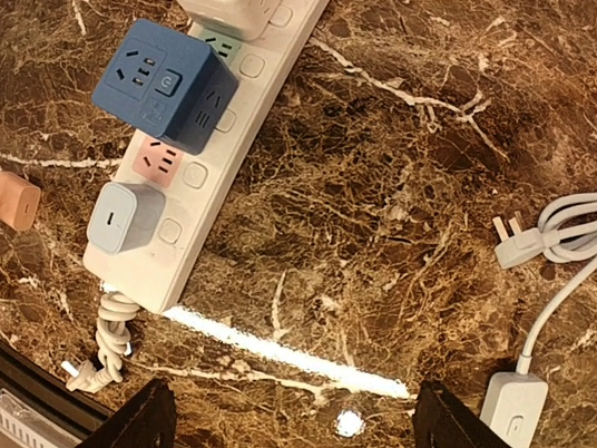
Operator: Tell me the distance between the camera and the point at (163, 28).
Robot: ~7.3 inches
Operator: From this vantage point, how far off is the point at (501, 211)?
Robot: ~10.2 inches
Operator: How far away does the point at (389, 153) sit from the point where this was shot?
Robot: ~10.4 inches
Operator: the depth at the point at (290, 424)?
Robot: ~11.0 inches
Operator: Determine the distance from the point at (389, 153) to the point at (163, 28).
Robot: ~6.8 inches
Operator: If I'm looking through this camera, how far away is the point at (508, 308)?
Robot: ~10.2 inches
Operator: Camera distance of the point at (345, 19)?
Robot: ~10.4 inches
